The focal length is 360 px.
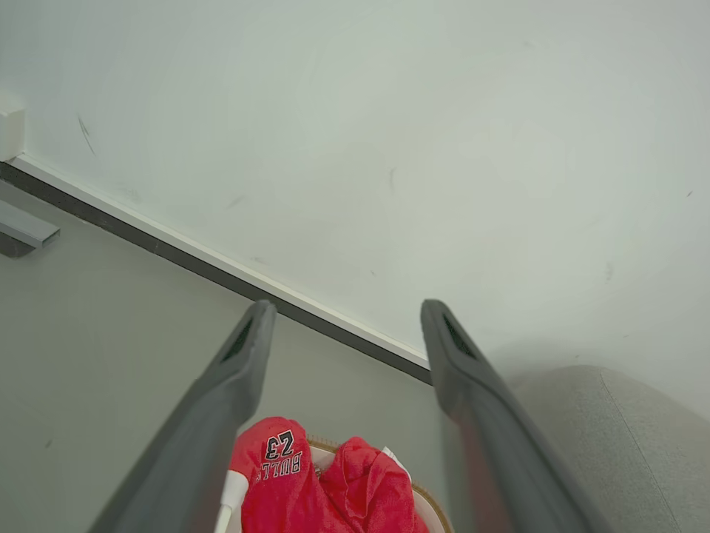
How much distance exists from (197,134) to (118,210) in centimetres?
22.7

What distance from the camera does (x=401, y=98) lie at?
0.525 m

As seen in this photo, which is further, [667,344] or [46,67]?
[667,344]

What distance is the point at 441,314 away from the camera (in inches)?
3.77

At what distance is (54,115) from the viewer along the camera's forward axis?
565 millimetres

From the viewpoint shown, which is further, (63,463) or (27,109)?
(27,109)

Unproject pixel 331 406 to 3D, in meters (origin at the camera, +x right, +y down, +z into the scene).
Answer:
(-0.044, 0.265, 0.669)

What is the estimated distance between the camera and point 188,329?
2.043 ft

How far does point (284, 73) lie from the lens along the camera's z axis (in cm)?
51.6

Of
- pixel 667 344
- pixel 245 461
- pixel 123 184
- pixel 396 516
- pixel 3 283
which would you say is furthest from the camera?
pixel 667 344

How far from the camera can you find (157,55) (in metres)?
0.511

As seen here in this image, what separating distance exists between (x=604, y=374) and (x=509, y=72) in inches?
19.89

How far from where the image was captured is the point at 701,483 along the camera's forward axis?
45.9cm

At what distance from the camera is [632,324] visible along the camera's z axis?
2.372ft

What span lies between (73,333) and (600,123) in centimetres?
83.1

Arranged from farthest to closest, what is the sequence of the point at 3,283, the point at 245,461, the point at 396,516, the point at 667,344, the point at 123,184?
the point at 667,344
the point at 123,184
the point at 3,283
the point at 396,516
the point at 245,461

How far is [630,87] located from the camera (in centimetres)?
49.8

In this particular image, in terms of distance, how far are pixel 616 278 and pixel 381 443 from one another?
52.9 cm

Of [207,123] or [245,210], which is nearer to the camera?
[207,123]

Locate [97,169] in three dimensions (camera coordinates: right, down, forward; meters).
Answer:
(-0.452, -0.172, 0.613)

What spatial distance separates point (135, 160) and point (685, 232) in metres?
0.933

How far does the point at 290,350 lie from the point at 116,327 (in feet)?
1.010

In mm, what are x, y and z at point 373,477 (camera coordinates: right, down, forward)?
(23, 263, 437)
